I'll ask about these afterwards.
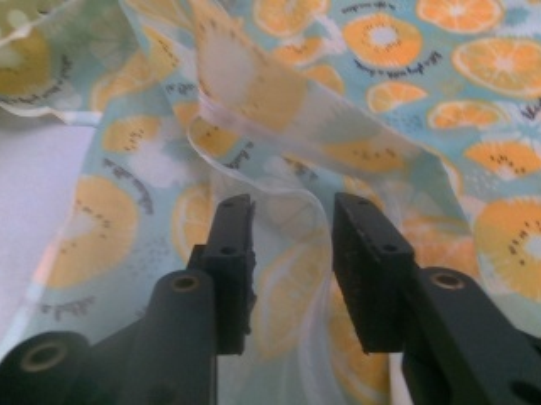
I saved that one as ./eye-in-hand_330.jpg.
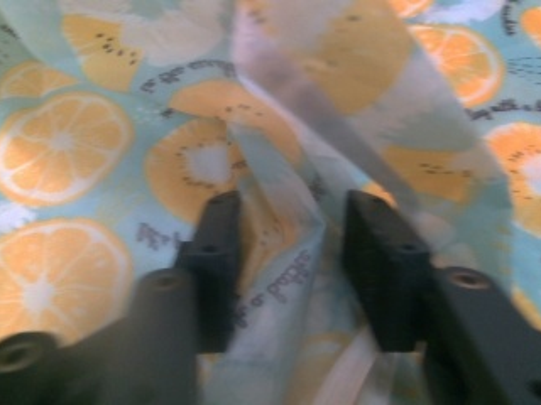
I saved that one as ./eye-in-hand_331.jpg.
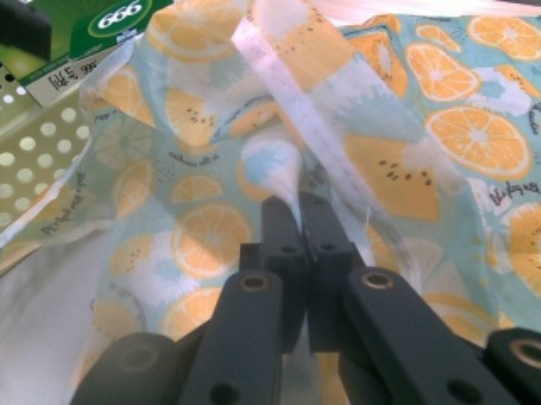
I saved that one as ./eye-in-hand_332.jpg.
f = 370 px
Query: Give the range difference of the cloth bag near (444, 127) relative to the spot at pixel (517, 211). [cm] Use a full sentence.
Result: Behind the spot at pixel (517, 211), at a greater camera distance, sits the cloth bag near (444, 127), by 3.0 cm.
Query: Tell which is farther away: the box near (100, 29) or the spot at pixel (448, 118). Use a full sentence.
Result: Between the box near (100, 29) and the spot at pixel (448, 118), the more distant from the lens is the box near (100, 29).
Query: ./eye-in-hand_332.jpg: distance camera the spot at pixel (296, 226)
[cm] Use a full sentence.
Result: The depth of the spot at pixel (296, 226) is 9.4 cm.
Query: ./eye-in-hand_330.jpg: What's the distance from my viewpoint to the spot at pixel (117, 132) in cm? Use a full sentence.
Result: From where the picture was taken, the spot at pixel (117, 132) is about 17.2 cm away.
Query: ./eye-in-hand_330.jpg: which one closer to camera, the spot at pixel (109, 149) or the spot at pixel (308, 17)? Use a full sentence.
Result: Of the spot at pixel (109, 149) and the spot at pixel (308, 17), the shallower in depth is the spot at pixel (109, 149).
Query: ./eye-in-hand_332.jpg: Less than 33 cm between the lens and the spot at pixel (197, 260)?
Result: Yes.
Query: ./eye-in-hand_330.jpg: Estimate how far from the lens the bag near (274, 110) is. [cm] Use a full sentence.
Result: The camera sees the bag near (274, 110) at a depth of 15.3 cm.
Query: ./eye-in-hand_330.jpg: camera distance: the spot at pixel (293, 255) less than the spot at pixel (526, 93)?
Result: Yes.
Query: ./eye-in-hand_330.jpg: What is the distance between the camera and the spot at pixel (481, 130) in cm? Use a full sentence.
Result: The camera sees the spot at pixel (481, 130) at a depth of 16.7 cm.
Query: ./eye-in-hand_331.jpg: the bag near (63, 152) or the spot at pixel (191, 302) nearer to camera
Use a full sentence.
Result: Of the bag near (63, 152) and the spot at pixel (191, 302), the shallower in depth is the spot at pixel (191, 302).
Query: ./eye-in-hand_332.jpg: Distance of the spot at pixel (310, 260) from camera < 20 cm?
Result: Yes.
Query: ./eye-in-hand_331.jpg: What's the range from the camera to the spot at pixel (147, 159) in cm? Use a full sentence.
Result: Judging by eye, the spot at pixel (147, 159) is 12.7 cm from the camera.
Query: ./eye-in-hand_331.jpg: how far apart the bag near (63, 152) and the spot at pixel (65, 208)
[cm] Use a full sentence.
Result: The Euclidean distance from the bag near (63, 152) to the spot at pixel (65, 208) measures 2.4 cm.
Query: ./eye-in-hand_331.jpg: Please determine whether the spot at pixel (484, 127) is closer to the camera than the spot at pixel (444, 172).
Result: No.
